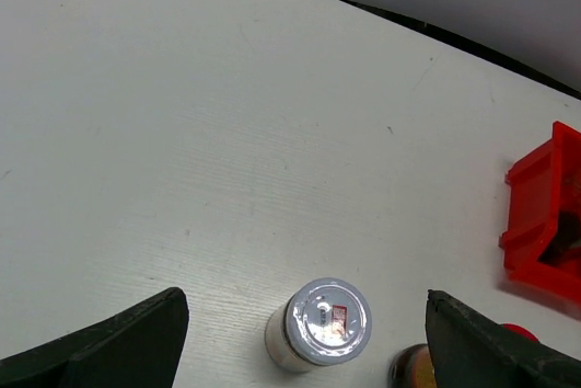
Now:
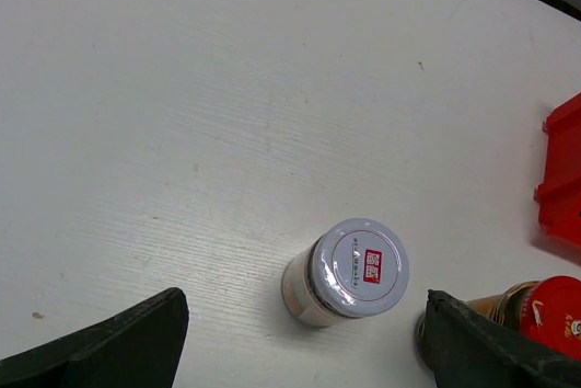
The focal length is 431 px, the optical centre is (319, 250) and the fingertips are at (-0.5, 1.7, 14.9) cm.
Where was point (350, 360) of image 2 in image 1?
out of view
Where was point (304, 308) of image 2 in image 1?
[283, 357]
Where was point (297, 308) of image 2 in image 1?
[277, 356]
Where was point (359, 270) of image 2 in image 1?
[327, 324]
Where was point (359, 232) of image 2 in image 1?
[327, 290]
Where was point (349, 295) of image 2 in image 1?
[318, 346]
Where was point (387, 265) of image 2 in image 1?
[352, 319]
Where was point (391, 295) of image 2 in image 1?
[356, 345]
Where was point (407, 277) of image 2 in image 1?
[370, 329]
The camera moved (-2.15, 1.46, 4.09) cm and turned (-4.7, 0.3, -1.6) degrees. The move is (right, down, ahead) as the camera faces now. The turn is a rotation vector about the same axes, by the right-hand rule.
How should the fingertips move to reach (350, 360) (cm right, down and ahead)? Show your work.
Same point in image 1: out of view, so can't triangulate
Depth ≈ 34.4 cm
Right of the camera = (x - centre x) × depth / focal length = (350 - 319) × 34.4 / 431 = 2.5 cm
Down from the camera = (y - centre y) × depth / focal length = (360 - 250) × 34.4 / 431 = 8.8 cm
Offset = (right, down, depth) - fingertips = (2.5, 8.8, 34.4) - (-0.5, 1.7, 14.9) = (3.0, 7.1, 19.5) cm
Would the fingertips close on that exact spot? no
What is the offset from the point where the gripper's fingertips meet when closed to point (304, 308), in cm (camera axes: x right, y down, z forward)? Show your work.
Same point in image 1: (283, 357)
Lens distortion: small
Corrected for the turn = (283, 357) rotated by (4.7, -0.3, 1.6) degrees = (279, 319)
Shift in x = 279 - 304 = -25 px
Pixels from centre = 279 - 319 = -40 px
Depth = (focal length × move right - pixels from centre × move ahead) / shift = (431 × (-2.15) - (-40) × 4.09) / (-25) = (-926.65 - (-163.6)) / (-25) = -763.05 / (-25) = 30.5 cm
Right of the camera = (x - centre x) × depth / focal length = (304 - 319) × 30.5 / 431 = -1.1 cm
Down from the camera = (y - centre y) × depth / focal length = (308 - 250) × 30.5 / 431 = 4.1 cm
Offset = (right, down, depth) - fingertips = (-1.1, 4.1, 30.5) - (-0.5, 1.7, 14.9) = (-0.6, 2.4, 15.6) cm
Would the fingertips close on that exact spot? no
